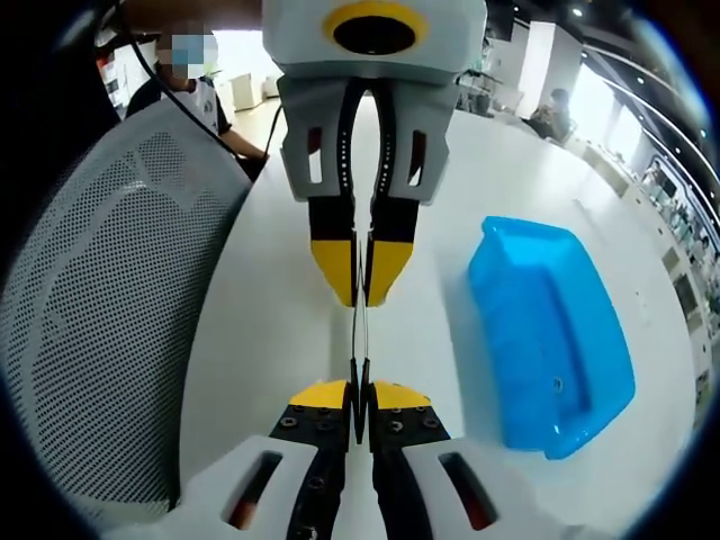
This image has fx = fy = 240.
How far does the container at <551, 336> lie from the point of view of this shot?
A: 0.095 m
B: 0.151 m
B: 0.151 m
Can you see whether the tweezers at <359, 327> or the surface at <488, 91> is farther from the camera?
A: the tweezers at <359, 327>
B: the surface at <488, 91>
B: the surface at <488, 91>
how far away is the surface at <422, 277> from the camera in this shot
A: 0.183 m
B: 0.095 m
A: 0.183 m
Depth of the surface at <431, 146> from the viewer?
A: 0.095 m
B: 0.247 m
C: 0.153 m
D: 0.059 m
A: 0.095 m
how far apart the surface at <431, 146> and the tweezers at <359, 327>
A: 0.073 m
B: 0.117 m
B: 0.117 m
